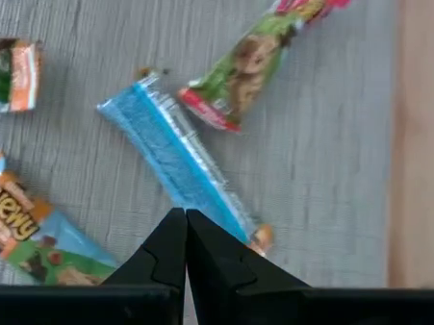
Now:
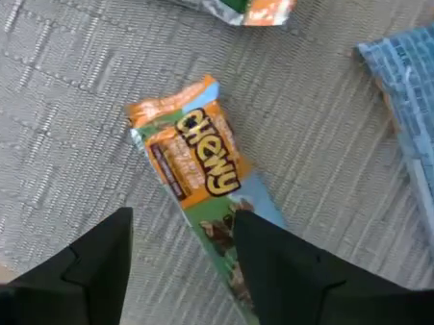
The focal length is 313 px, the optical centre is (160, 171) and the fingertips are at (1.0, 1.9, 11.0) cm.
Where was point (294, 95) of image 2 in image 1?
[68, 148]
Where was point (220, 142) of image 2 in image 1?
[15, 201]
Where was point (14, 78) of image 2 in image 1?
out of view
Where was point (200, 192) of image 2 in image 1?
[10, 242]
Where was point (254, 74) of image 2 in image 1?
[35, 141]
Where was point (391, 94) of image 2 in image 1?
[126, 132]
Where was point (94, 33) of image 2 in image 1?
out of view
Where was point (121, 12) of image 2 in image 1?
out of view
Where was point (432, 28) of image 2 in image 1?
[132, 87]
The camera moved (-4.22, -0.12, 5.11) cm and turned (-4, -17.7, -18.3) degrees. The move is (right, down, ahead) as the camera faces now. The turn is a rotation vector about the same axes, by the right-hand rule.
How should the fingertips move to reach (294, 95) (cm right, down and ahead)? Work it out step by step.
Match in image 1: (68, 148)
Lens distortion: small
With the camera's turn undone = (68, 148) rotated by (4, 17.7, 18.3) degrees = (180, 115)
Shift in x = 180 - 294 = -114 px
Pixels from centre = 180 - 160 = 20 px
Depth = (focal length · move right - pixels from centre · move ahead) / shift = (313 · (-4.22) - 20 · 5.11) / (-114) = (-1320.86 - 102.2) / (-114) = -1423.06 / (-114) = 12.5 cm
Right of the camera = (x - centre x) · depth / focal length = (294 - 160) · 12.5 / 313 = 5.4 cm
Down from the camera = (y - centre y) · depth / focal length = (95 - 171) · 12.5 / 313 = -3.0 cm
From the fingertips = (right, down, depth) - fingertips = (5.4, -3.0, 12.5) - (1.0, 1.9, 11.0) = (4.4, -4.9, 1.5) cm
If I closed now, would that point be between the fingertips? no
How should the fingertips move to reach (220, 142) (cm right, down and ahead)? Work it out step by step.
Match in image 1: (15, 201)
Lens distortion: small
With the camera's turn undone = (15, 201) rotated by (4, 17.7, 18.3) degrees = (121, 149)
Shift in x = 121 - 220 = -99 px
Pixels from centre = 121 - 160 = -39 px
Depth = (focal length · move right - pixels from centre · move ahead) / shift = (313 · (-4.22) - (-39) · 5.11) / (-99) = (-1320.86 - (-199.29)) / (-99) = -1121.57 / (-99) = 11.3 cm
Right of the camera = (x - centre x) · depth / focal length = (220 - 160) · 11.3 / 313 = 2.2 cm
Down from the camera = (y - centre y) · depth / focal length = (142 - 171) · 11.3 / 313 = -1.0 cm
From the fingertips = (right, down, depth) - fingertips = (2.2, -1.0, 11.3) - (1.0, 1.9, 11.0) = (1.2, -2.9, 0.3) cm
If I closed now, would that point be between the fingertips? no
